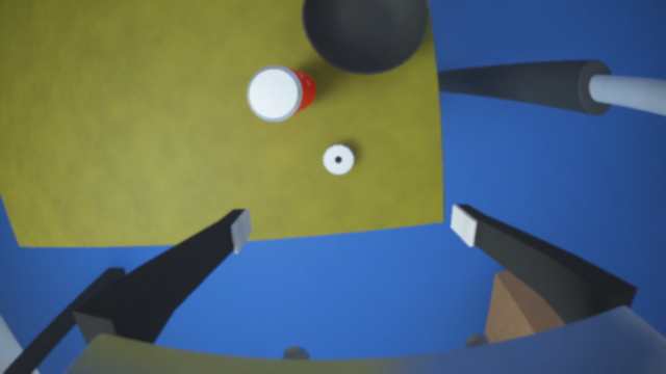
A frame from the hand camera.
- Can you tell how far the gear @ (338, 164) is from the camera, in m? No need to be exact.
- about 0.42 meters
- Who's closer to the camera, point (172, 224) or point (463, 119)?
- point (172, 224)
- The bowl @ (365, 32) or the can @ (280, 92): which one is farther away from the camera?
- the bowl
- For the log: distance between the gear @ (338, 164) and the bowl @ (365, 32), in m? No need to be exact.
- about 0.18 meters
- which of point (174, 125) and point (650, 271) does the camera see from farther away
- point (650, 271)
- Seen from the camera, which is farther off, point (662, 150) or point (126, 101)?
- point (662, 150)
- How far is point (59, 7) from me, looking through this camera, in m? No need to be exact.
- about 0.36 meters
